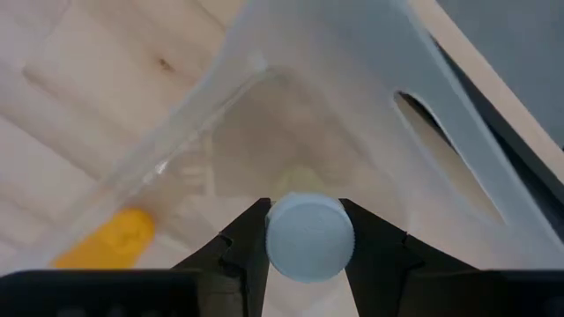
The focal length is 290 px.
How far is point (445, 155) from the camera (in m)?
0.16
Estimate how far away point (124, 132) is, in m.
0.14
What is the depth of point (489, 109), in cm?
13.2
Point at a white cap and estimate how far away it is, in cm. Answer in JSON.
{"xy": [310, 232], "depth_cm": 8.1}
